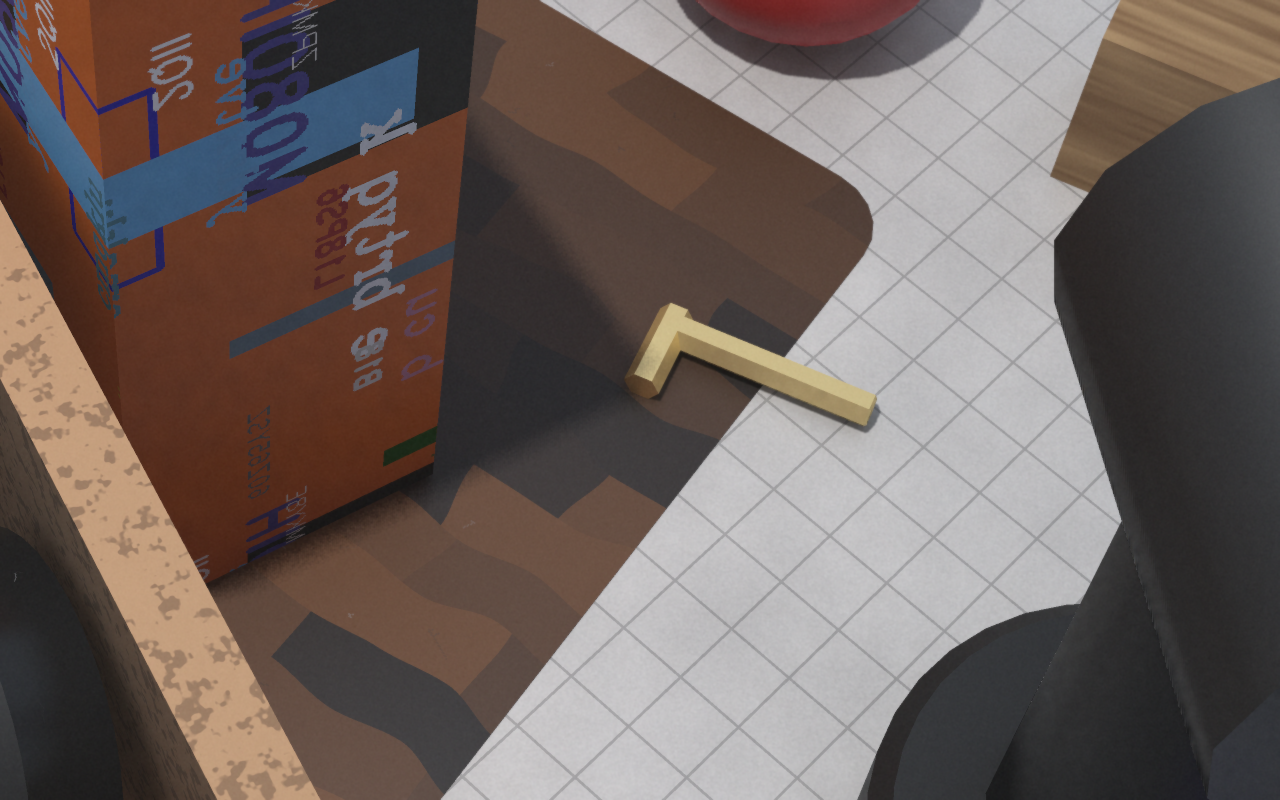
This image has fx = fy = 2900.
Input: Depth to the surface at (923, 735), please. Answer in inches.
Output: about 20.3 inches
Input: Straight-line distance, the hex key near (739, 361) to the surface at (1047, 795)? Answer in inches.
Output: about 5.7 inches
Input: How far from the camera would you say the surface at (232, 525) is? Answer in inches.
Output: about 21.3 inches
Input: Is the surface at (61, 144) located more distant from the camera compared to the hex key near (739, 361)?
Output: nope
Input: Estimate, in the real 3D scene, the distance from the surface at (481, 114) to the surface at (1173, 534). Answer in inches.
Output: about 10.8 inches
